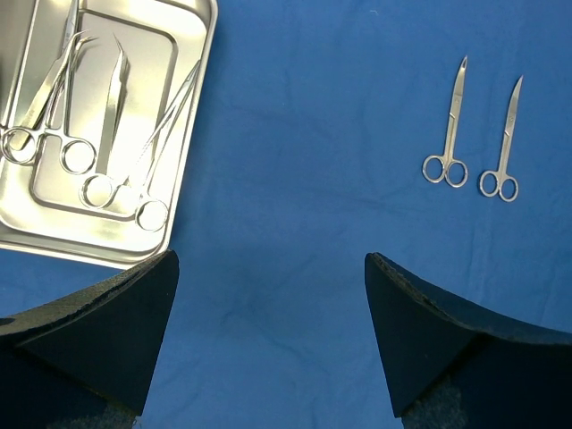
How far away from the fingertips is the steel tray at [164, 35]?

26.3 centimeters, roughly.

